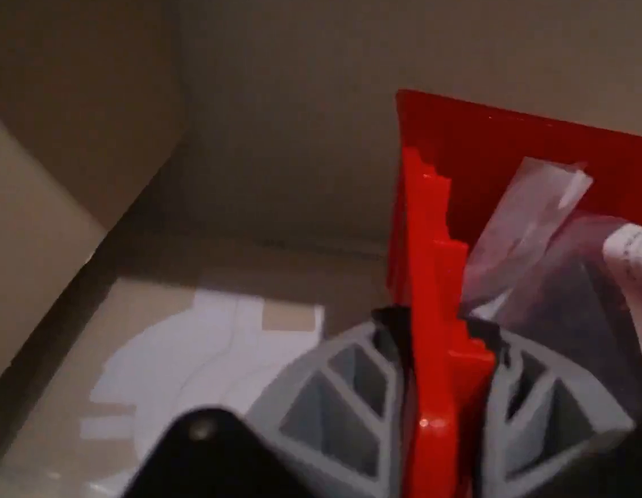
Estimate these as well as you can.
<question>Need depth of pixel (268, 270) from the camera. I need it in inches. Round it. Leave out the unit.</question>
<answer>11</answer>
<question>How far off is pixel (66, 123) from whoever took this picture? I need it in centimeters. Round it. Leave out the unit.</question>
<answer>20</answer>
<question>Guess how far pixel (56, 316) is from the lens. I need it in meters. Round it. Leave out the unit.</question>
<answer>0.23</answer>
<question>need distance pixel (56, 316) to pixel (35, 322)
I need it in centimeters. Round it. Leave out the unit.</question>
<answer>6</answer>
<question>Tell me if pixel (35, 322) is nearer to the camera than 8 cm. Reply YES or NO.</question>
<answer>NO</answer>
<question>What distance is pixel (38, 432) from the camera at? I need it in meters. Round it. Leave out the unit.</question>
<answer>0.18</answer>
